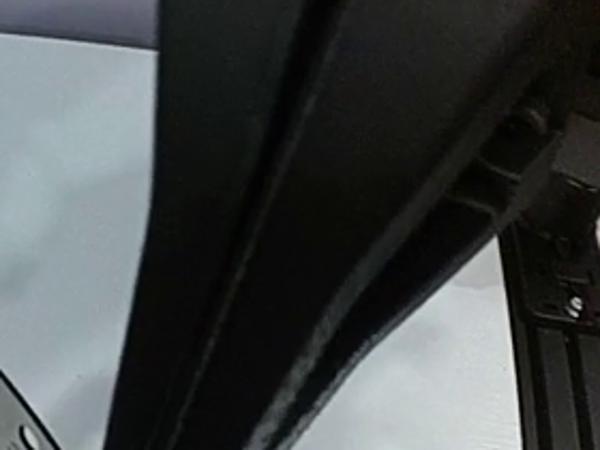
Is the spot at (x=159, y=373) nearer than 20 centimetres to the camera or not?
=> yes
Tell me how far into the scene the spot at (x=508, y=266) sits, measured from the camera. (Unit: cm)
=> 52.3 centimetres
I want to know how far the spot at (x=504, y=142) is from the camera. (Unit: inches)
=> 3.7 inches
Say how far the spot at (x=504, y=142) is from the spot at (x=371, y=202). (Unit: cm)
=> 3.7 centimetres
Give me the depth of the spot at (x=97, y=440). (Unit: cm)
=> 36.7 centimetres
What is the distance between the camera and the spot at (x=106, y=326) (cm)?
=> 42.1 centimetres
